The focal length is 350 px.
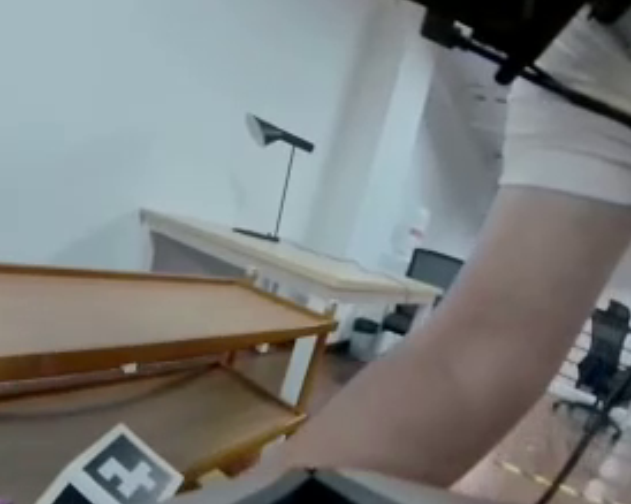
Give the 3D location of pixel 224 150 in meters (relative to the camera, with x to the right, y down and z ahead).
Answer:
(-0.412, -0.476, 1.562)

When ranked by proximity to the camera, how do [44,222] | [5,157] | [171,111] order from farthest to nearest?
[171,111]
[44,222]
[5,157]

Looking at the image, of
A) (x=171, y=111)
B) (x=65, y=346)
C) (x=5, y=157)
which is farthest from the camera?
(x=171, y=111)

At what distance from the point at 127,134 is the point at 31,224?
1.592 feet

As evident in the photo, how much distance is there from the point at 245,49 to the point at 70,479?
1.730 metres

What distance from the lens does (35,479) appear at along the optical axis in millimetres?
306

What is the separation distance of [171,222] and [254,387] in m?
0.708

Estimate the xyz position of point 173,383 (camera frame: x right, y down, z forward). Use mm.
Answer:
(-301, 277, 665)

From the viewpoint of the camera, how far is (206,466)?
0.447 metres

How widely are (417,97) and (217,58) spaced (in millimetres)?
1540

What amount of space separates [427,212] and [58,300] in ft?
9.013

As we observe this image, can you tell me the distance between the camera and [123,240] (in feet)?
4.195

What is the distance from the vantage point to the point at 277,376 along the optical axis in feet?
5.765

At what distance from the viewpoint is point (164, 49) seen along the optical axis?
121.3 cm

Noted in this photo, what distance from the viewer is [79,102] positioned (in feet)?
3.358

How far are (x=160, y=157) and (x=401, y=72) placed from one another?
164.7 cm

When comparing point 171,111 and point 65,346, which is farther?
point 171,111

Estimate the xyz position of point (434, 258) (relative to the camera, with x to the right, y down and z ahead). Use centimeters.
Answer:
(83.1, 3.8, 240.0)

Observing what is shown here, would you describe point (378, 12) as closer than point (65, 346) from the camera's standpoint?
No

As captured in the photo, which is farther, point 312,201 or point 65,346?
point 312,201

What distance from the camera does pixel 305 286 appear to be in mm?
833

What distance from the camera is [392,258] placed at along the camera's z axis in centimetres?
275.4

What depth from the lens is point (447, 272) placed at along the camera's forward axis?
7.663 feet
